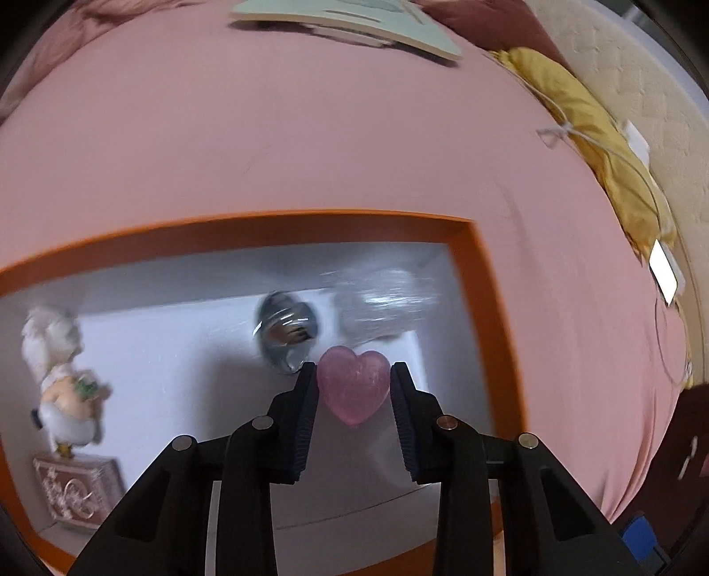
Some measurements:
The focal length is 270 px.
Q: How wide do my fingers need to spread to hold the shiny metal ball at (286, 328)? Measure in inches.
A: Approximately 1.2 inches.
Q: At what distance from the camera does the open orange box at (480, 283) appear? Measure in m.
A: Close to 0.100 meters.
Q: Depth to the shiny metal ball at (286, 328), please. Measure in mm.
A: Around 126 millimeters.
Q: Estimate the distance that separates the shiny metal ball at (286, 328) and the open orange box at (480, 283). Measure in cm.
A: That's roughly 8.8 centimeters.
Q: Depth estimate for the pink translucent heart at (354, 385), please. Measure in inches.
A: I'd estimate 4.7 inches.
